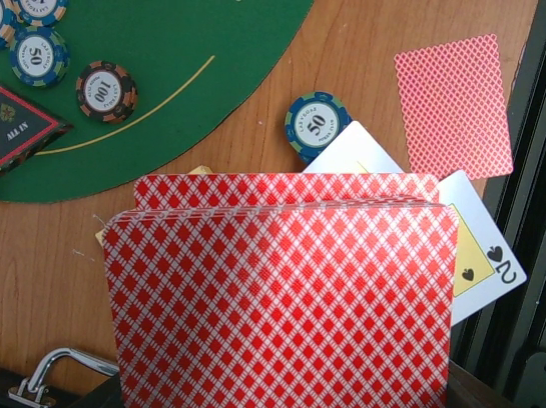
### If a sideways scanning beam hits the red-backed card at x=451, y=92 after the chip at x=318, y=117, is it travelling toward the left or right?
right

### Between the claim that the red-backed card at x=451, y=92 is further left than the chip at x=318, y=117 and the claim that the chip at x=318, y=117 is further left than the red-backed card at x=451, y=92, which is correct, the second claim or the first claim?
the second claim

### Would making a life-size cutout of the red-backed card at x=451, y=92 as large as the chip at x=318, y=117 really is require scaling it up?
no

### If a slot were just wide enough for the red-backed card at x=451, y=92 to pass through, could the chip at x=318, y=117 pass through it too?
yes

